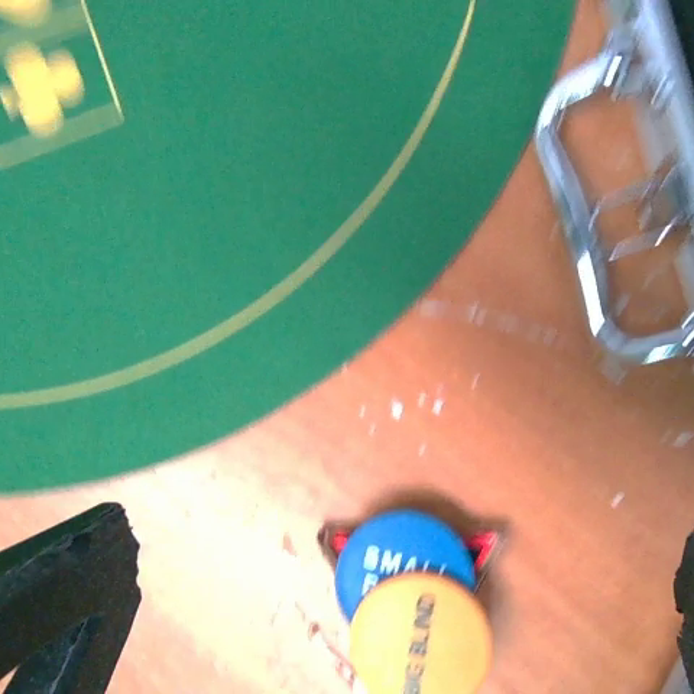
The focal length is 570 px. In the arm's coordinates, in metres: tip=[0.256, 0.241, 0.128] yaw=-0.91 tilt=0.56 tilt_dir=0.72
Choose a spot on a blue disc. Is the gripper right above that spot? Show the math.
Blue disc: at (399, 541)
Where the gripper would land: (427, 456)
Error right in the image ~ -0.010 m
Error up in the image ~ -0.028 m
Image right, in the arm's axes = (cos(yaw), sin(yaw)) = (cos(-0.91), sin(-0.91)) = (0.614, -0.790)
Image up, in the arm's axes = (-sin(yaw), cos(yaw)) = (0.790, 0.614)
Move = error right * image right + error up * image up = -0.010 * (0.614, -0.790) + (-0.028) * (0.790, 0.614) = (-0.028, -0.009) m
Goal = tip + move = (0.256, 0.241) + (-0.028, -0.009) = (0.228, 0.232) m
Distance to move = sqrt((-0.028)**2 + (-0.009)**2) = 0.029 m
Lined up (within 0.02 m)? 0.029 >= 0.02, so no
